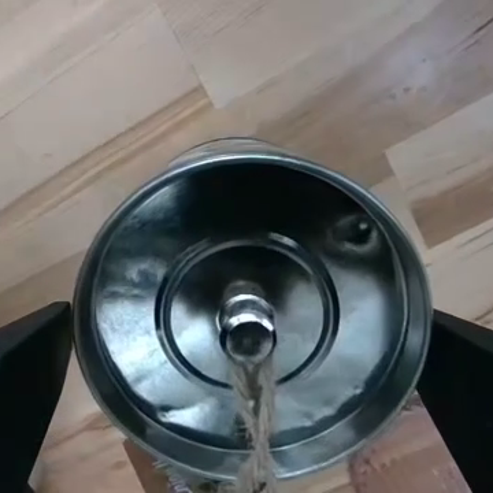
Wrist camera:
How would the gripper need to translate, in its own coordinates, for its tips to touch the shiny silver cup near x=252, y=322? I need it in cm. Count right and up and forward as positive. 0.1, 1.6, -2.5
